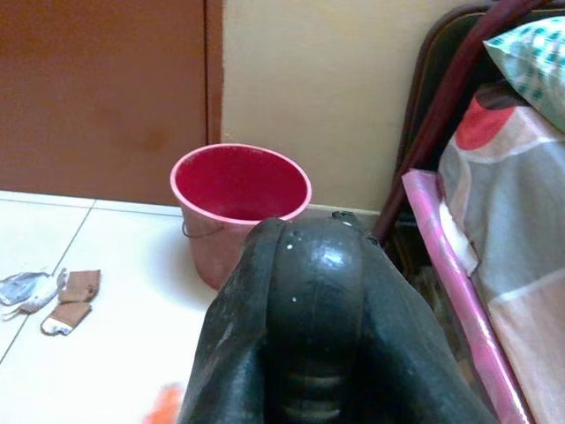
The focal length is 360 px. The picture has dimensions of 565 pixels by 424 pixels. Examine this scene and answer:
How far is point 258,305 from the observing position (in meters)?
0.062

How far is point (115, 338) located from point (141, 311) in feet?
0.257

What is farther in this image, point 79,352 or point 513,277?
point 79,352

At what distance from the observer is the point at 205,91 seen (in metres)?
0.848

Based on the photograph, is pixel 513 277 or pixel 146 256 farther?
pixel 146 256

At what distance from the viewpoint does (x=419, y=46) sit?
765 mm

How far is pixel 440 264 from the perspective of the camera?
634 mm

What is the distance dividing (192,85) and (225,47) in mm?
121

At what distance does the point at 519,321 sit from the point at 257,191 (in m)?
0.633

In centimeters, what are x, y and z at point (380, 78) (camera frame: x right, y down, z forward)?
(21.2, -29.1, 81.5)

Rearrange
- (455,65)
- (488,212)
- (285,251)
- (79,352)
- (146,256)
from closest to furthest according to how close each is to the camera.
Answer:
(285,251) → (488,212) → (455,65) → (79,352) → (146,256)

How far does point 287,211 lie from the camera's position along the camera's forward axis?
2.890ft

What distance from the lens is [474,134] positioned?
2.108 ft

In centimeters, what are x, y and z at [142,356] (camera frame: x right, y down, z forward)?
(-30.4, 31.5, 76.5)

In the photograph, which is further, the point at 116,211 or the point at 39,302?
the point at 116,211

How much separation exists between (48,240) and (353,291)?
3.545 ft

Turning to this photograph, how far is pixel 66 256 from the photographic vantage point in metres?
0.909

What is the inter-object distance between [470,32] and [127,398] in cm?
93.6

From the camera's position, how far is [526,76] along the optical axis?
55.8 centimetres

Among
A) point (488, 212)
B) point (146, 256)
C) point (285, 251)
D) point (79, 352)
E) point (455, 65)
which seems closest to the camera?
point (285, 251)

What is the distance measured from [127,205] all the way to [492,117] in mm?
936

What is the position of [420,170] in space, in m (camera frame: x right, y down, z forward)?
(0.296, -0.082, 0.798)

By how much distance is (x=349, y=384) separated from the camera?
61 mm
